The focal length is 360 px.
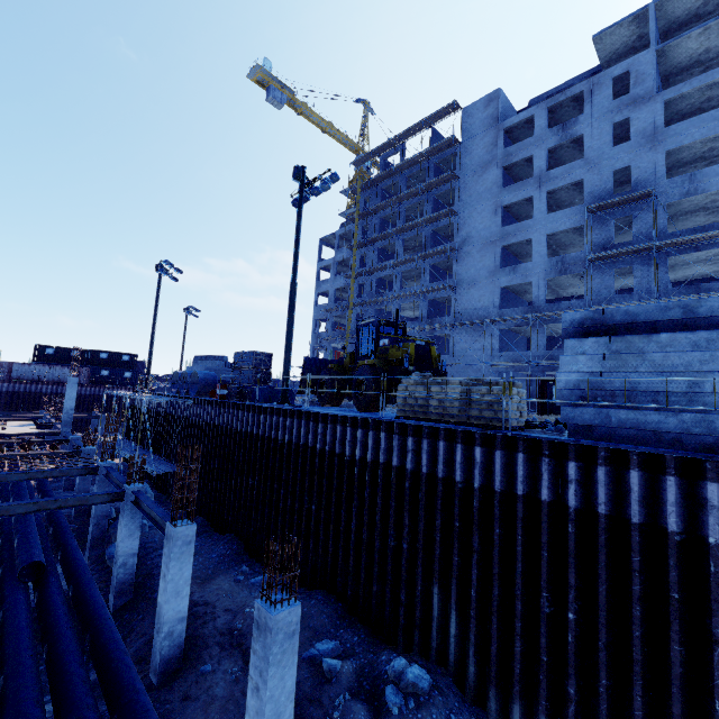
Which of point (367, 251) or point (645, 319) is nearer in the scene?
point (645, 319)

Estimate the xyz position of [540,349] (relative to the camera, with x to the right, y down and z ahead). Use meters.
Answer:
(15.40, -0.81, 30.52)

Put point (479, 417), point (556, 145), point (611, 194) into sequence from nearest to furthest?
point (479, 417)
point (611, 194)
point (556, 145)

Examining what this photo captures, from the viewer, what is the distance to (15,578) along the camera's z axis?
11945 mm

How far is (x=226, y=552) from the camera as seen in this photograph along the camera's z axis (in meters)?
15.3

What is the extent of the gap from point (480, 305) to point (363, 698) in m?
32.0

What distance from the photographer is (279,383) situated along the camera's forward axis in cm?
4972

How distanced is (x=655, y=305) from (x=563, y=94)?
3478cm

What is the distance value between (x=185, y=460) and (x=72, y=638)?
1201cm

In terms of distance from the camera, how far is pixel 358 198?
46094 mm

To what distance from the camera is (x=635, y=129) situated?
27.5 meters

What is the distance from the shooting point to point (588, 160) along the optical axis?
97.2 ft

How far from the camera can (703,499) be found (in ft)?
19.2

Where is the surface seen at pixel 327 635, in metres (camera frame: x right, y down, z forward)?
(-0.90, 7.73, 10.08)

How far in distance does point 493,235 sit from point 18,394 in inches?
2268

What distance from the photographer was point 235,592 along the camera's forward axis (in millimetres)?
12406

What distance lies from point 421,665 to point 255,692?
4.28 m

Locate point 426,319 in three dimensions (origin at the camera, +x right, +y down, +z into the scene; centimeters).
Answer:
(729, -435, 3922)

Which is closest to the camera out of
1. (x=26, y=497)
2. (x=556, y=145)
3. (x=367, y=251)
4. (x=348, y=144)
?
(x=26, y=497)

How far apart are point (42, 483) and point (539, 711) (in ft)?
93.2

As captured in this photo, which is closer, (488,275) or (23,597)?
(23,597)

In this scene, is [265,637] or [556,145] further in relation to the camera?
[556,145]

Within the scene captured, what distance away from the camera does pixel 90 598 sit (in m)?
11.1
